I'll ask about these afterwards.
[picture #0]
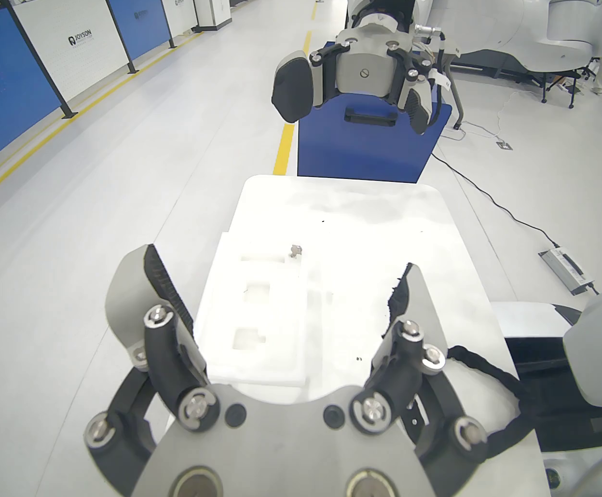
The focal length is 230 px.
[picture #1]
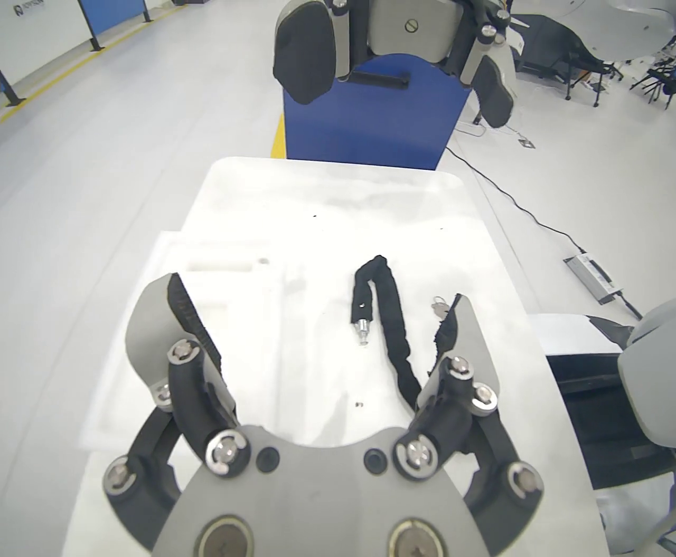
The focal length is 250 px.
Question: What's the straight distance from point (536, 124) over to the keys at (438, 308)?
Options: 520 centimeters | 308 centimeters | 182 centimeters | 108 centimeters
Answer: 308 centimeters

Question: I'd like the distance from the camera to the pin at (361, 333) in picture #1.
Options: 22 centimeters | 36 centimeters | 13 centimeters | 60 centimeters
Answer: 36 centimeters

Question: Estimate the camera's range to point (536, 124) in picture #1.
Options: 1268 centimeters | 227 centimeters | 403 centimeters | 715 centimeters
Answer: 227 centimeters

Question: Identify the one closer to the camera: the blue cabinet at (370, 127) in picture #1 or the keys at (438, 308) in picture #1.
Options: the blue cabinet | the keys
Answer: the keys

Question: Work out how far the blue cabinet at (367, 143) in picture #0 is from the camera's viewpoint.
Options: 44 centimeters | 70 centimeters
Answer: 70 centimeters

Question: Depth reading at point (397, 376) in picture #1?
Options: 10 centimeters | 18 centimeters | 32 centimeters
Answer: 32 centimeters

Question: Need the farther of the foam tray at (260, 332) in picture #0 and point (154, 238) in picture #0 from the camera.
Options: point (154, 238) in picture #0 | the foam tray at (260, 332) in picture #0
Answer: point (154, 238) in picture #0

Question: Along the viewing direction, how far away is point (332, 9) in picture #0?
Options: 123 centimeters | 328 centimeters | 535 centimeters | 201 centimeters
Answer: 535 centimeters

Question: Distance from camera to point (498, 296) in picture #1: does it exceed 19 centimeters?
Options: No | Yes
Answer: Yes

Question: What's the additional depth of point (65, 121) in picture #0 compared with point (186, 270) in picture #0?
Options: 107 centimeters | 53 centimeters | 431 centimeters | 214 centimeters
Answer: 107 centimeters

